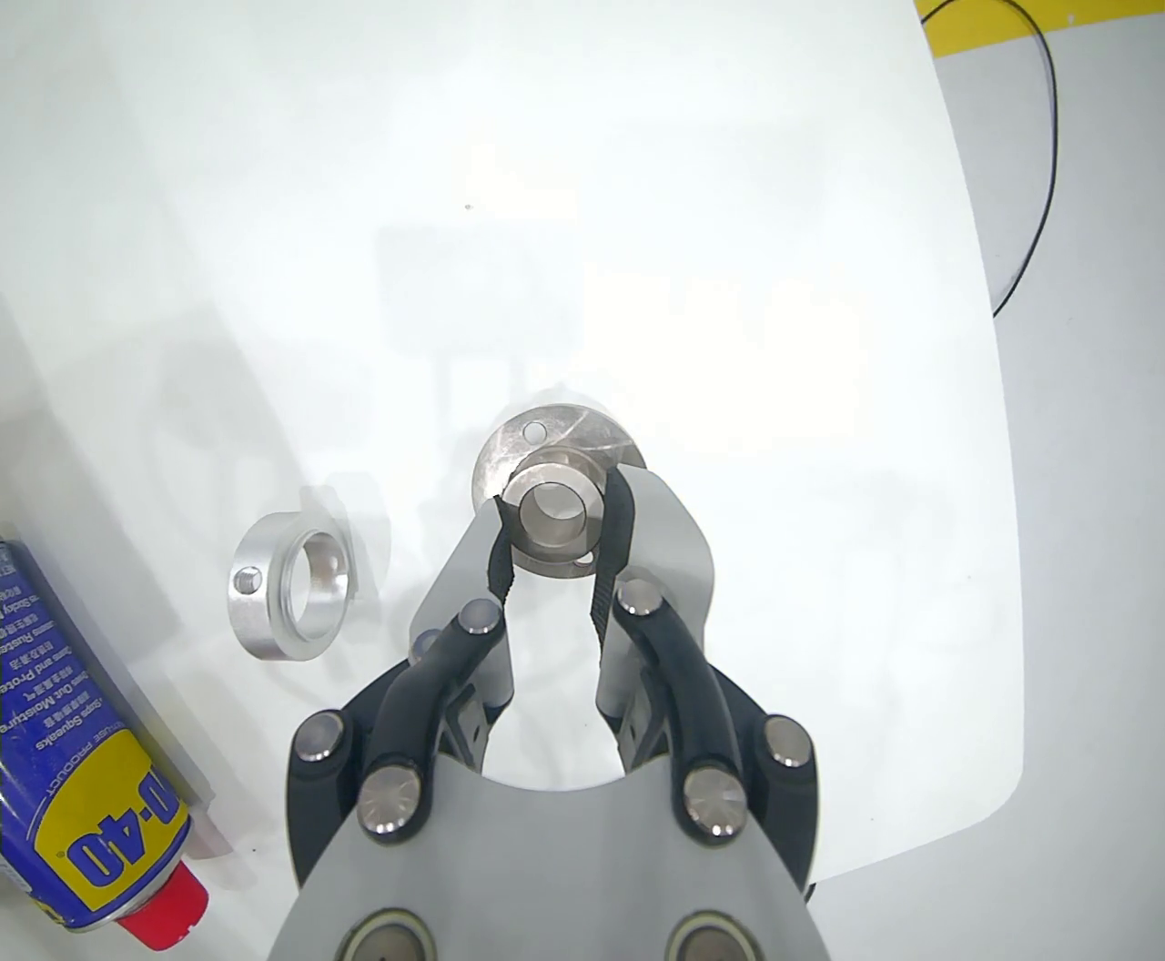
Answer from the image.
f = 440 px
Would swinging the camera right bring the metal bushing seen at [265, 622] closer to the middle of the image?
(A) yes
(B) no
(B)
To remove the metal bushing from the shot by discarding one half, left or right, which half goes?
(A) left
(B) right
(A)
If someone viewed this photo upside down, would the metal bushing look higher than the round metal flange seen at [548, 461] to them?
(A) yes
(B) no
(A)
A graduated filter darkens the photo progressively toward its top edge. Which of the metal bushing or the round metal flange gets darkened more?
(A) the round metal flange
(B) the metal bushing
(A)
